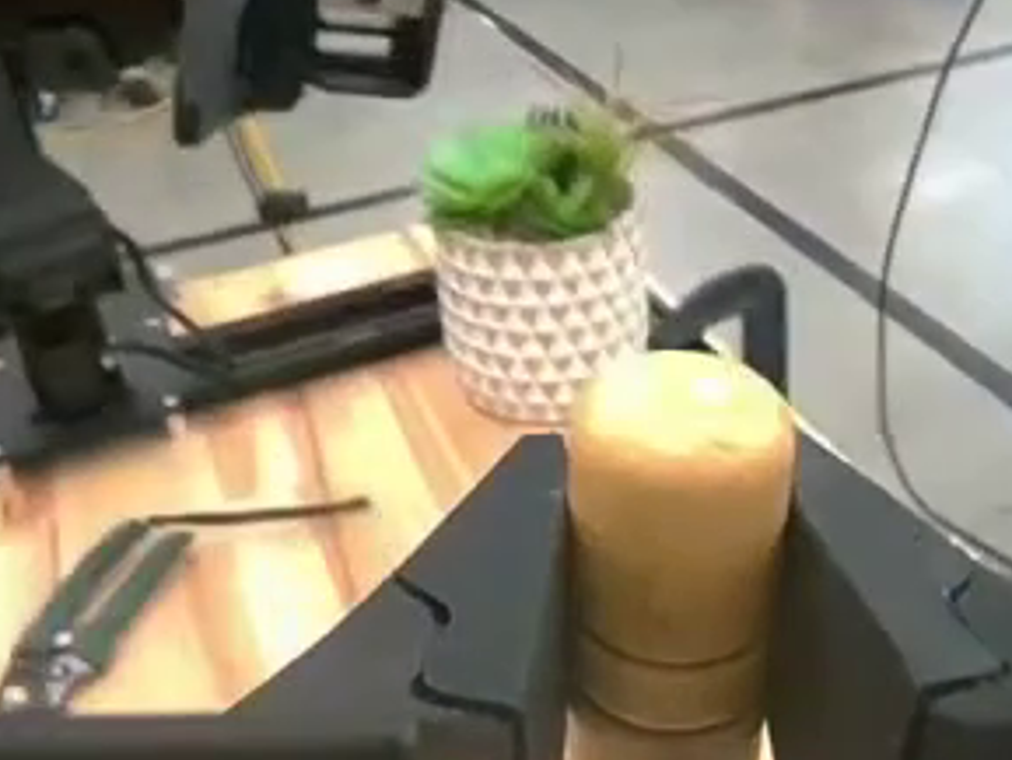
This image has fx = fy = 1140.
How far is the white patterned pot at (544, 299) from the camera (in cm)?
70.3
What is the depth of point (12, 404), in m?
0.729
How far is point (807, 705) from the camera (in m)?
0.081
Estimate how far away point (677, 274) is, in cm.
257.5
